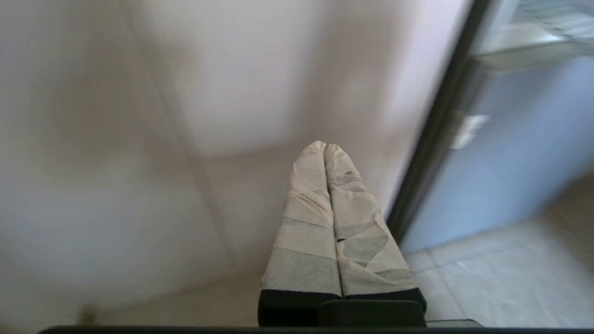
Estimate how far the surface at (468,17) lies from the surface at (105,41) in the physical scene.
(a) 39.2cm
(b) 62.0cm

(b) 62.0cm

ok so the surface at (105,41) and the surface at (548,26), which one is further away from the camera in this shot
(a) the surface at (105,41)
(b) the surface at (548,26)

(b) the surface at (548,26)

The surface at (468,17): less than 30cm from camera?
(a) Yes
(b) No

(b) No

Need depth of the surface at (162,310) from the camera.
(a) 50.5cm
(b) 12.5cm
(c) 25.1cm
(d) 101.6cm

(d) 101.6cm

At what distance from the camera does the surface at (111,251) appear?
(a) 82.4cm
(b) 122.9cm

(a) 82.4cm

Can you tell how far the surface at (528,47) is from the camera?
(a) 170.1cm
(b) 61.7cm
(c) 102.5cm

(b) 61.7cm

